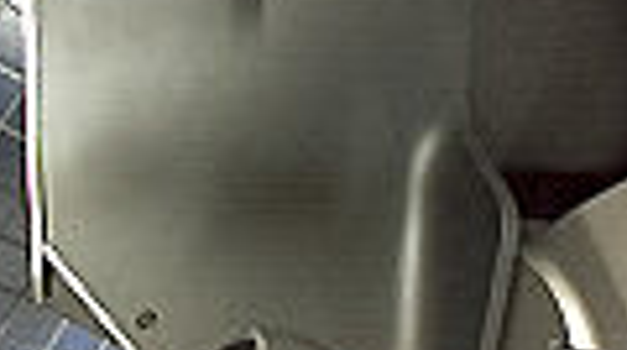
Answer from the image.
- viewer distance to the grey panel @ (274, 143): 10 inches
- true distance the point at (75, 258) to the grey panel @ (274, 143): 4 inches
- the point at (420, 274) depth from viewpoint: 11 inches
